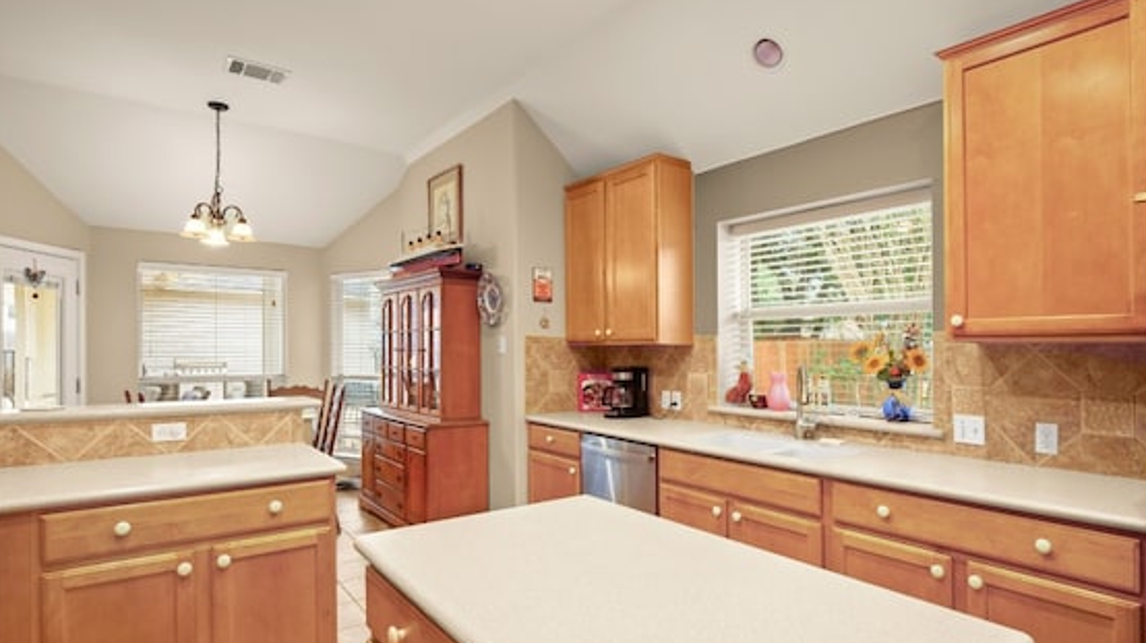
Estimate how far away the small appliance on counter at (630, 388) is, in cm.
401.6
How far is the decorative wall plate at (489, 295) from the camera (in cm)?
428.9
